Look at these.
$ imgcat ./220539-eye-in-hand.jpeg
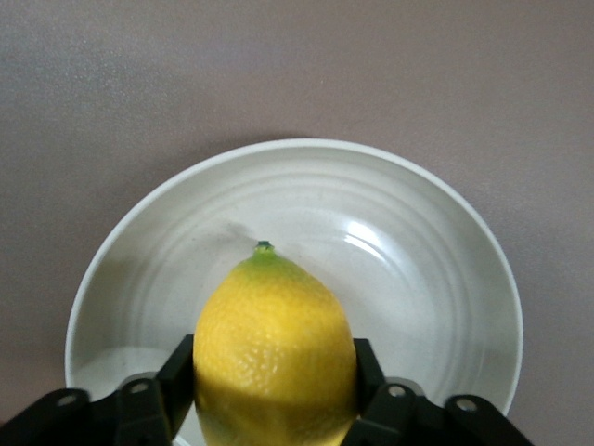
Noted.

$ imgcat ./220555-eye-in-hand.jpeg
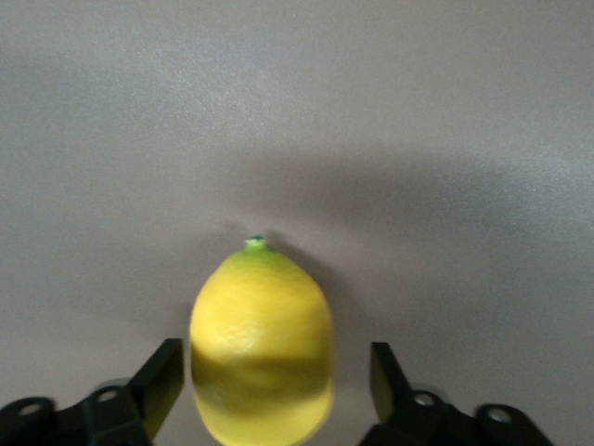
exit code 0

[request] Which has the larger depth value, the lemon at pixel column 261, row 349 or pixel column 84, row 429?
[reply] the lemon at pixel column 261, row 349
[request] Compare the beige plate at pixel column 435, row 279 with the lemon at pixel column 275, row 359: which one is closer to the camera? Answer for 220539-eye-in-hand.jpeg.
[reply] the lemon
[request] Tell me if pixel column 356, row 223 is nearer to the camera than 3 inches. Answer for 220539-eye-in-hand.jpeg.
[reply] nope
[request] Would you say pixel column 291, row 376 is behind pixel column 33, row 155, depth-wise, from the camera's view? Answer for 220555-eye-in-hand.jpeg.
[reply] nope
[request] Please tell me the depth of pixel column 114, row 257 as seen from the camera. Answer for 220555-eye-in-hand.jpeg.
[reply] 7.2 inches
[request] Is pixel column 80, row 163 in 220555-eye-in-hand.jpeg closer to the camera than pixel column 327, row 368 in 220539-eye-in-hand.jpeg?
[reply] nope
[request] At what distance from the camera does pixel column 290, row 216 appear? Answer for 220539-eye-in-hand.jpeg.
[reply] 6.2 inches
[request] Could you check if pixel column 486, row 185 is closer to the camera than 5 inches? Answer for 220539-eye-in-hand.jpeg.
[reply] nope
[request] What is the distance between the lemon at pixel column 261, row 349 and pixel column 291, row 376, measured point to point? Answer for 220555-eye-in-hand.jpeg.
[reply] 0.6 inches
